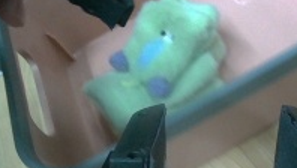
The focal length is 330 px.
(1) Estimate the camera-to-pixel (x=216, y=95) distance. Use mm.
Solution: 161 millimeters
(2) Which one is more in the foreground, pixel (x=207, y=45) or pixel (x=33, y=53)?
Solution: Pixel (x=207, y=45)
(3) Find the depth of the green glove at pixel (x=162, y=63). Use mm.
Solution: 239 millimeters
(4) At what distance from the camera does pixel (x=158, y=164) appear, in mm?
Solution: 85 millimeters
